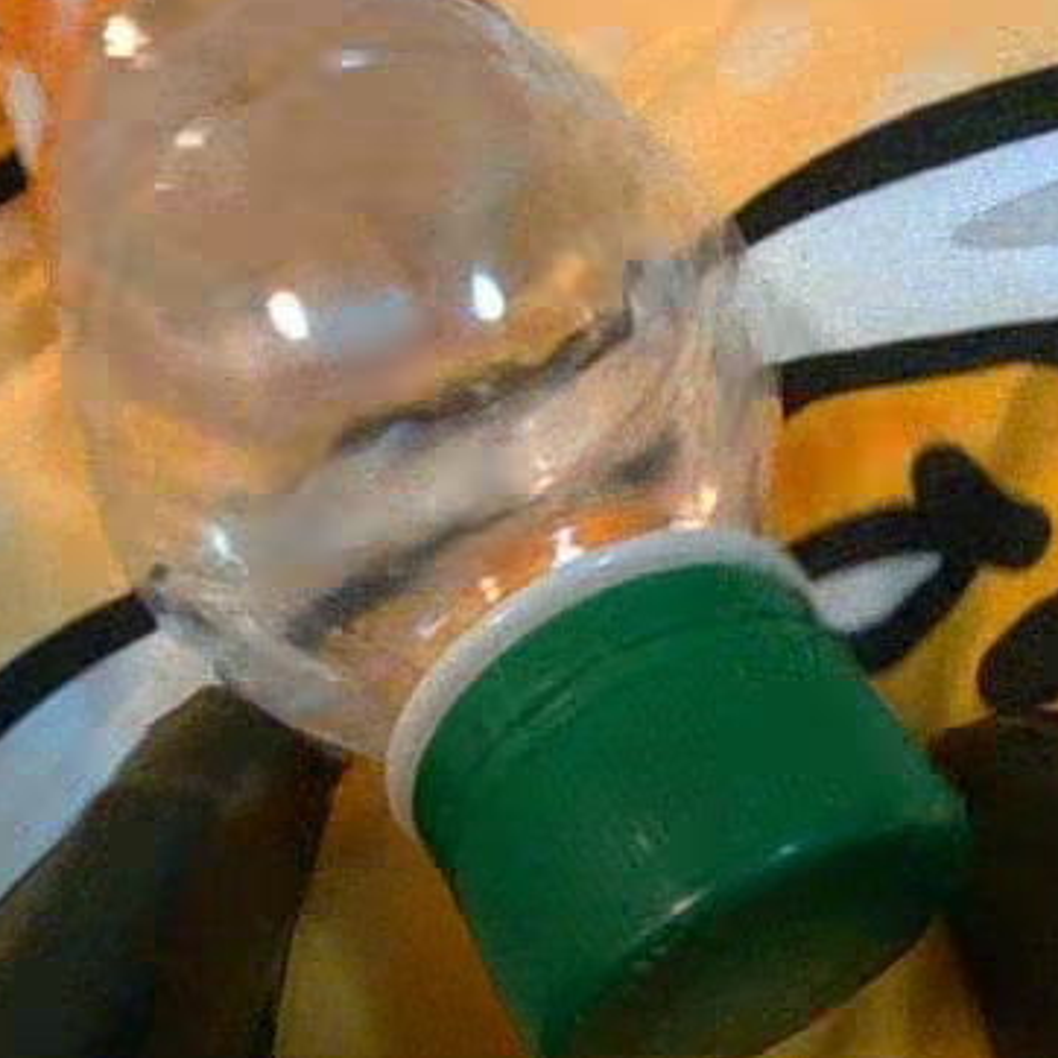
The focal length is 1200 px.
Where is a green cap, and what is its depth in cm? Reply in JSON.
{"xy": [685, 816], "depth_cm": 6.6}
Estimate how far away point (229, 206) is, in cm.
8.6
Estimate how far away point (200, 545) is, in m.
0.084
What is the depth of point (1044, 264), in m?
0.106
